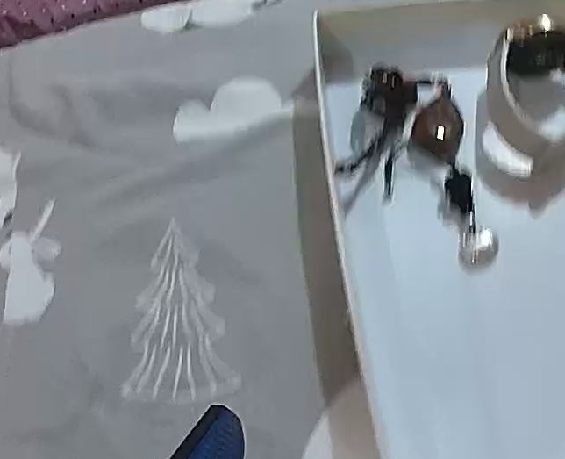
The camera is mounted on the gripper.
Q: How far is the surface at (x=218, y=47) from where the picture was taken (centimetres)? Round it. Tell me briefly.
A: Maybe 31 centimeters.
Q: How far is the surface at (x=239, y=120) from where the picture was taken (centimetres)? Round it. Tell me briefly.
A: Maybe 28 centimeters.
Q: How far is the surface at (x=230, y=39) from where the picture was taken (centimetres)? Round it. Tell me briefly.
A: Maybe 32 centimeters.
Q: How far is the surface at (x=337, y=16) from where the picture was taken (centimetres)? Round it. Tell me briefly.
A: Maybe 27 centimeters.
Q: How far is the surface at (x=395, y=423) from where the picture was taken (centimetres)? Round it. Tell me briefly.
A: Maybe 19 centimeters.
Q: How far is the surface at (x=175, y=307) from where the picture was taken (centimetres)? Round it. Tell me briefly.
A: Maybe 23 centimeters.
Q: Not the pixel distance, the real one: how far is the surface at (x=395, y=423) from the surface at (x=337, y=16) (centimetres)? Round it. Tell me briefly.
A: Roughly 20 centimeters.
